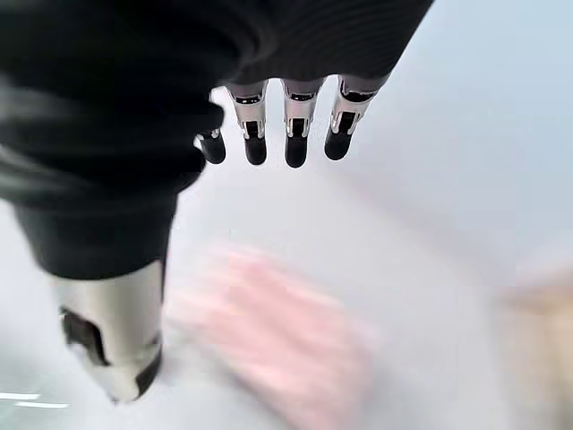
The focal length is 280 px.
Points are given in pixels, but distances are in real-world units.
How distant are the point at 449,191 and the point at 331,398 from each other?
2.700 feet

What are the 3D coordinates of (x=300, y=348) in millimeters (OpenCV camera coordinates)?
(65, 278, 657)

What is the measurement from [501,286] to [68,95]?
140.7cm

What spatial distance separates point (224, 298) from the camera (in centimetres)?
69.0

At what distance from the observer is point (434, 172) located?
1.004m

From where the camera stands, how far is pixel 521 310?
103.7cm

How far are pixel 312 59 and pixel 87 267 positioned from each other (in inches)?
3.28

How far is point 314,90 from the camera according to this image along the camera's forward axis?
0.373ft

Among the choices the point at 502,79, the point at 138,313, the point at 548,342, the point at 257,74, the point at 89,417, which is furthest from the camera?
the point at 548,342

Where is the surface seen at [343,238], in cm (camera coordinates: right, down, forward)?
(23.9, 3.3, 94.6)

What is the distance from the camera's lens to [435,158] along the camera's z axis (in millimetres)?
975

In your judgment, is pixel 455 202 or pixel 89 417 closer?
pixel 89 417

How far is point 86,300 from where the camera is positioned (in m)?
0.123

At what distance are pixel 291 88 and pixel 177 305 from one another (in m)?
0.631

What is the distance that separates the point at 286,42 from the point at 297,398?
662mm

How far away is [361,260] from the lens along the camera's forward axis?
0.917 m

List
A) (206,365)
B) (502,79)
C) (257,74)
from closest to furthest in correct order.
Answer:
(257,74) → (206,365) → (502,79)

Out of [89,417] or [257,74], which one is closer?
[257,74]

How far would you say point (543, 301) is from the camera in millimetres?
1061

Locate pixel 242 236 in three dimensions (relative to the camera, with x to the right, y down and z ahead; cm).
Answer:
(-8.8, 2.1, 81.4)

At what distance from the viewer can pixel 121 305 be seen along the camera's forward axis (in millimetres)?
132

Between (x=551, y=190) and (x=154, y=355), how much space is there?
1163 millimetres
